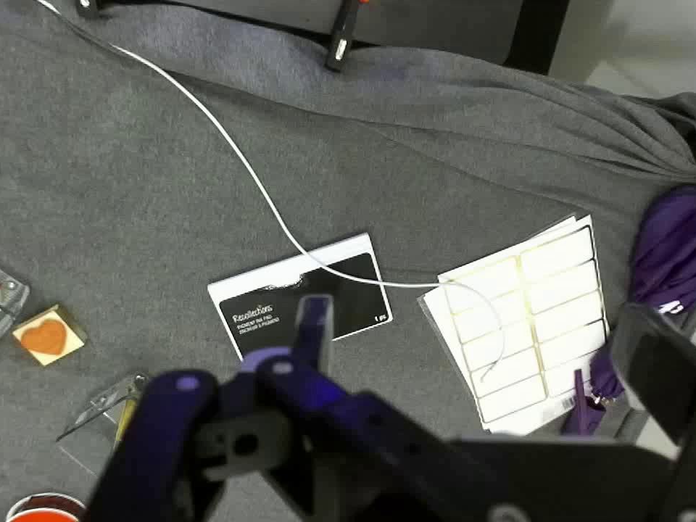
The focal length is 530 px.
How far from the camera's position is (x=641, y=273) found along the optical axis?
679 millimetres

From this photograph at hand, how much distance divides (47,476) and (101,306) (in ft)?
0.851

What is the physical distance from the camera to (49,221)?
0.572m

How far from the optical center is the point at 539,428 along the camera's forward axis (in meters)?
0.797

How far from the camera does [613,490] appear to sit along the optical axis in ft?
0.273

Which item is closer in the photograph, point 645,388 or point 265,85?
point 645,388

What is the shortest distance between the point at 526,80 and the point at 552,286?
0.274 metres

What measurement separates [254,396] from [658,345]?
0.339 feet

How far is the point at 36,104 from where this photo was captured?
0.527 metres

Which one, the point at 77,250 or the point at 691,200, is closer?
the point at 77,250

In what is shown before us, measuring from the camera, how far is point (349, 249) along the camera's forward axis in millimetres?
624

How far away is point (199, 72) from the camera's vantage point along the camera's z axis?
525mm

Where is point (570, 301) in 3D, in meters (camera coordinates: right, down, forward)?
(0.305, 0.055, 0.712)

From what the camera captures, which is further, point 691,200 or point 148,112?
point 691,200

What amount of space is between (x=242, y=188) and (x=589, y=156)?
1.333ft

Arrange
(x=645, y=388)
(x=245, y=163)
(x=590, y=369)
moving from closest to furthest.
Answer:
(x=645, y=388) < (x=245, y=163) < (x=590, y=369)

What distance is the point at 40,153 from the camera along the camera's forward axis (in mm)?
544

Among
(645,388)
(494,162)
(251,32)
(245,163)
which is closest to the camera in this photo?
(645,388)

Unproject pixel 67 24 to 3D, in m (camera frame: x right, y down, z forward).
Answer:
(-0.255, -0.216, 0.503)

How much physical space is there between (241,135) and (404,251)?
23.0 cm

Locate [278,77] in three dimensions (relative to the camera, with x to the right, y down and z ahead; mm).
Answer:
(-68, -183, 538)

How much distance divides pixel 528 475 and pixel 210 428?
60 millimetres

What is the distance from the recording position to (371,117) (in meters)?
0.565
